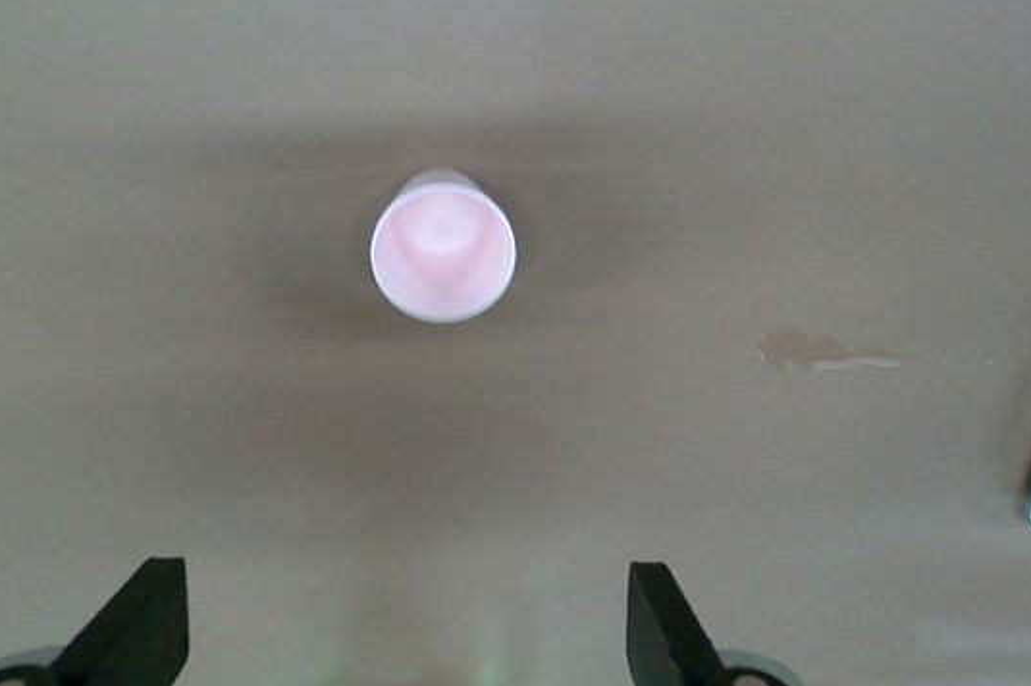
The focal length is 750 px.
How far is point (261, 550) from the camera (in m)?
0.57
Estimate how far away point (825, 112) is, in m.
0.46
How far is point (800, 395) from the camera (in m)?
0.54
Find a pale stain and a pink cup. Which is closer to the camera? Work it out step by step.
Pale stain: at (789, 349), depth ≈ 52.6 cm
Pink cup: at (442, 239), depth ≈ 47.3 cm
Comparison: 47.3 < 52.6
Closer to the camera: pink cup
